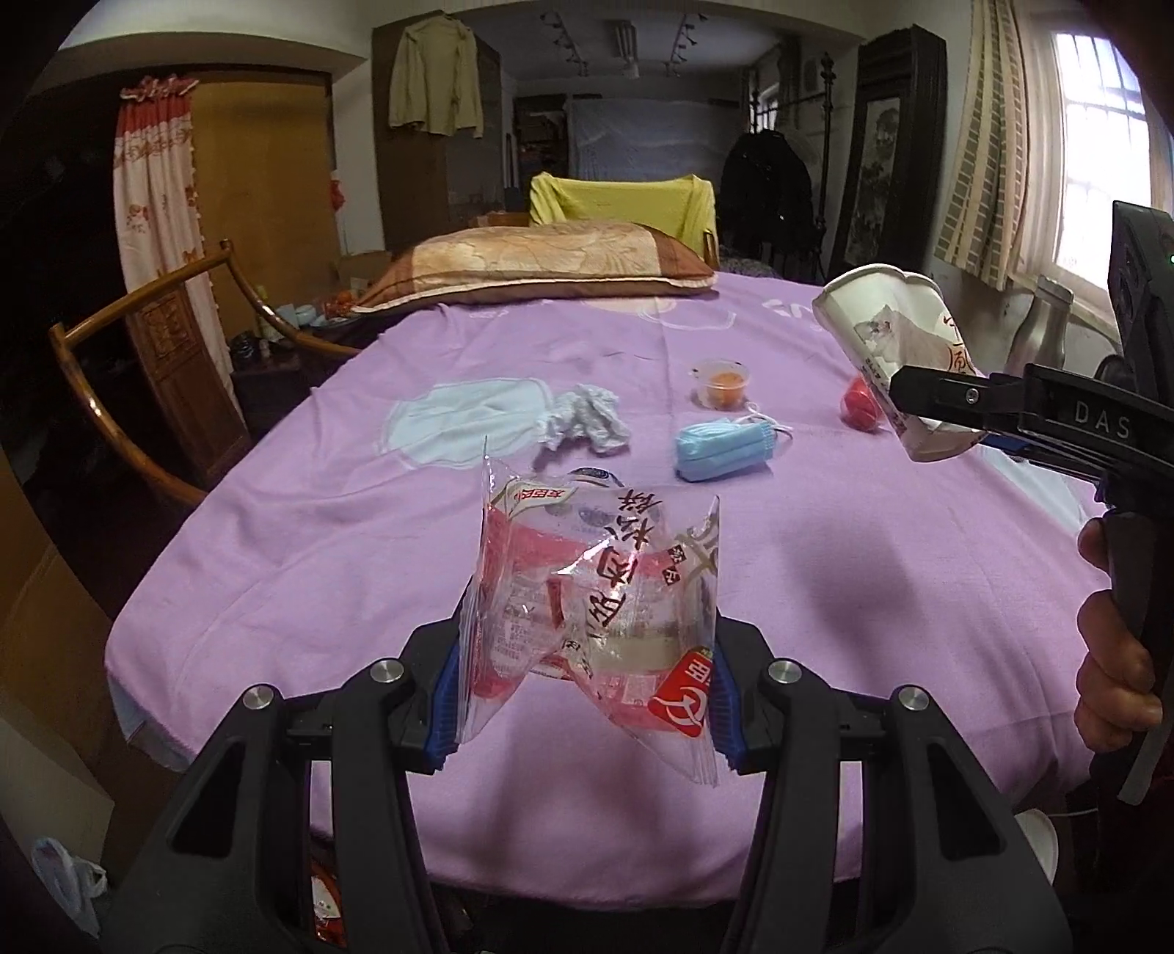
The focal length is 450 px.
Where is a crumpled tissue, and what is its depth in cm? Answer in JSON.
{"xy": [588, 419], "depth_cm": 33.6}
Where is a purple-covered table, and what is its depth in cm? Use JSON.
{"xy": [844, 624], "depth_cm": 21.0}
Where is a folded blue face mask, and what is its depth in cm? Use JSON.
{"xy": [723, 448], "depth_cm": 30.7}
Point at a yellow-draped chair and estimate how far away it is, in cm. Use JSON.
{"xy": [624, 202], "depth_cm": 120.0}
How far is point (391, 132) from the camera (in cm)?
170.8
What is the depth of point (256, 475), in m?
0.302
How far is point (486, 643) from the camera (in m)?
0.088
